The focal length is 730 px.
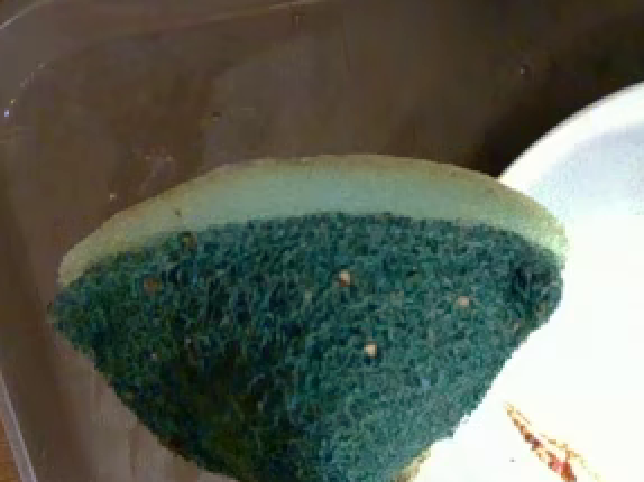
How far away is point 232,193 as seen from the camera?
7.7 centimetres

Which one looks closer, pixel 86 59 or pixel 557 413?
pixel 86 59

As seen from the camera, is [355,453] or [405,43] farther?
[405,43]

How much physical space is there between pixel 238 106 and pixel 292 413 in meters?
0.142

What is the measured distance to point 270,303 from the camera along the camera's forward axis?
0.076m

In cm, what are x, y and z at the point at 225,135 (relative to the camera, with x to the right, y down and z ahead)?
(-2.7, -2.9, 20.7)

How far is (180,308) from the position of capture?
0.078m

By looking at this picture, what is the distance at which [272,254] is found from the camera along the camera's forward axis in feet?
0.247

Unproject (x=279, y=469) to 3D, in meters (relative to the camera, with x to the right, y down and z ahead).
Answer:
(-0.005, 0.025, 0.078)

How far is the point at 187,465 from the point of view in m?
0.222

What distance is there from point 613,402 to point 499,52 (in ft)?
0.403

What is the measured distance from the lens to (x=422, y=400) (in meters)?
0.080

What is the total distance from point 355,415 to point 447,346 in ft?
0.042

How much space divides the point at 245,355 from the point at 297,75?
0.143m

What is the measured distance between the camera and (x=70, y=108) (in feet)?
0.652

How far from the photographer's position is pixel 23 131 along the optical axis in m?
0.198

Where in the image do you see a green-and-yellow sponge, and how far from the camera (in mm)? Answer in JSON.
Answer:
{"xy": [322, 341], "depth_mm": 76}
